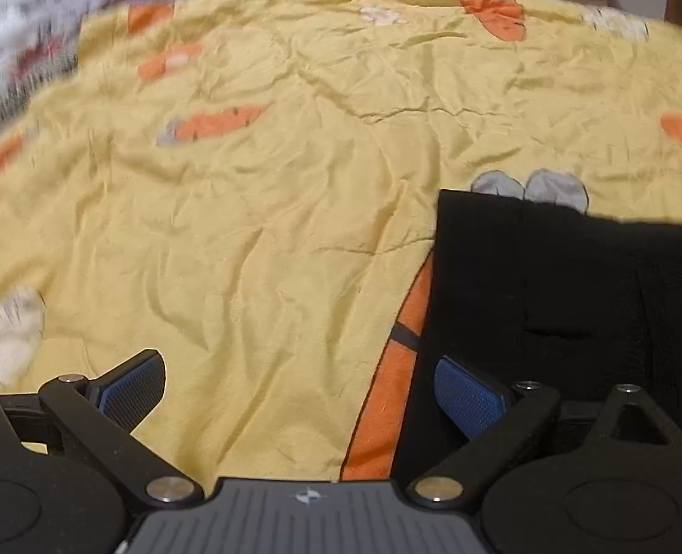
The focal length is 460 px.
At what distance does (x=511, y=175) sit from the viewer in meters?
0.280

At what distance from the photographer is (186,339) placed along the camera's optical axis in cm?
21.7

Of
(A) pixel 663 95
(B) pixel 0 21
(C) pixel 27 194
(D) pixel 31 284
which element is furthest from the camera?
(B) pixel 0 21

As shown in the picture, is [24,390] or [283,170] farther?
[283,170]

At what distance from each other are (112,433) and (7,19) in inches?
44.00

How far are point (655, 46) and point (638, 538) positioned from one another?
0.632 meters

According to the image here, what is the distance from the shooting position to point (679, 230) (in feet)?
0.724

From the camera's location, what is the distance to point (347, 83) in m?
0.379

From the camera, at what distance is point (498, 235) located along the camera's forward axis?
0.217 metres

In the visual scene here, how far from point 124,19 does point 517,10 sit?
0.617 meters

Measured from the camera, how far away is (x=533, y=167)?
0.929ft

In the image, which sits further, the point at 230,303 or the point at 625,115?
the point at 625,115

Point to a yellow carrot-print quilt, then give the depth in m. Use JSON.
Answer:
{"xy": [251, 206], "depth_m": 0.280}

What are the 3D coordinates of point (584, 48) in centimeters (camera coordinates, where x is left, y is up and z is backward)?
(-28.5, 25.3, -42.2)

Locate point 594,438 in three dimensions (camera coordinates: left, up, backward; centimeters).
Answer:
(-4.8, -3.1, -7.3)

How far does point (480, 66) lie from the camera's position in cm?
39.1

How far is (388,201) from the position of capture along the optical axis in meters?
0.273

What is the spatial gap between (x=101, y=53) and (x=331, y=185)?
495 mm
